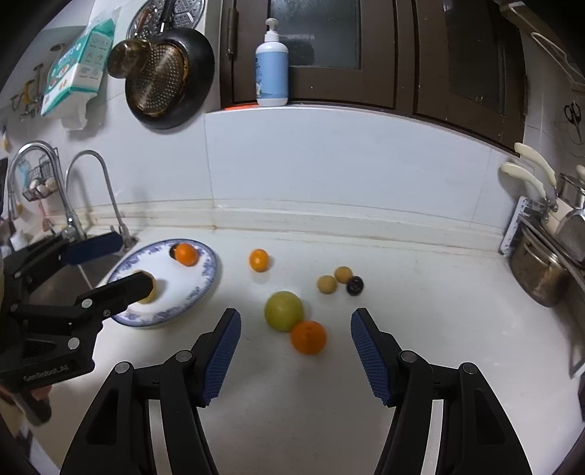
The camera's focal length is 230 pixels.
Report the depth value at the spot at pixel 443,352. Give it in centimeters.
22.4cm

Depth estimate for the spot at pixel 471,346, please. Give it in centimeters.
22.3cm

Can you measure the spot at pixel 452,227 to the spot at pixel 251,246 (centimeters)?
42.8cm

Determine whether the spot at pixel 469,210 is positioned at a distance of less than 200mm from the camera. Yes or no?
no

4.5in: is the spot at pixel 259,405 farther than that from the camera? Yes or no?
yes

